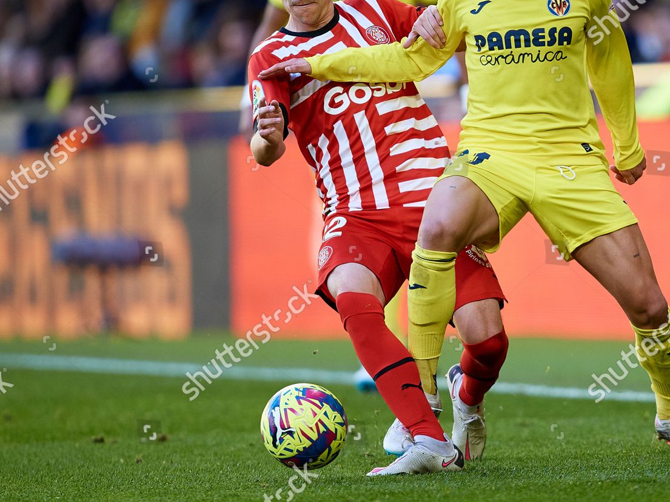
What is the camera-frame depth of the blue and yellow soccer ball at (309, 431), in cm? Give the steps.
Opposite edges: (259, 426), (347, 426)
True span across the view: about 30.0 cm
Apparent span = 347 - 259 = 88 px
Focal length: about 2490 px
Distance = focal length * true span / apparent span = 2490 * 30.0 / 88 = 848.9 cm
